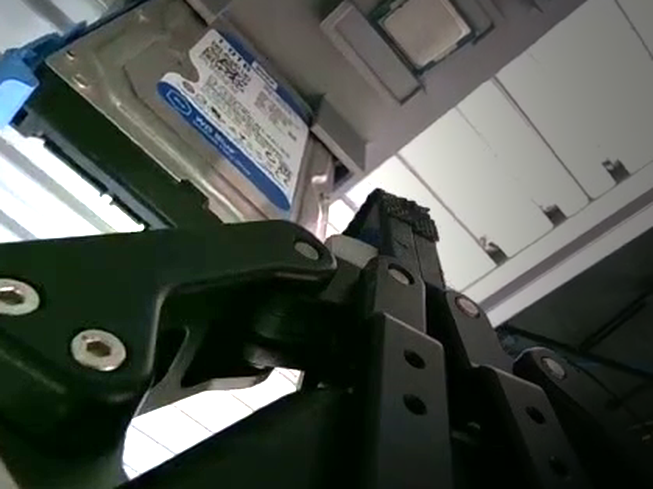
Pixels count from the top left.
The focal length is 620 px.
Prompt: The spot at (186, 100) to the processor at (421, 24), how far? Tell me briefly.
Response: About 0.128 metres.

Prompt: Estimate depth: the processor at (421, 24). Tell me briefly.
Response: I'd say 0.281 metres.

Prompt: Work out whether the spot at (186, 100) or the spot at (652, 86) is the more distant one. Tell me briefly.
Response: It's the spot at (652, 86).

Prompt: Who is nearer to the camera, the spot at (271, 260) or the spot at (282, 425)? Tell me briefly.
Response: The spot at (282, 425) is closer.

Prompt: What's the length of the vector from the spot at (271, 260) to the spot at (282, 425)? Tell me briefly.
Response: Roughly 0.033 metres in a straight line.

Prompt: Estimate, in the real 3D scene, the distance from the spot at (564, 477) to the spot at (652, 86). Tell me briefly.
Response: Approximately 0.285 metres.

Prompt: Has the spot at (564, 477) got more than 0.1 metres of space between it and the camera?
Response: no

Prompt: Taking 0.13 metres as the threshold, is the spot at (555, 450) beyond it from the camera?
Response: no

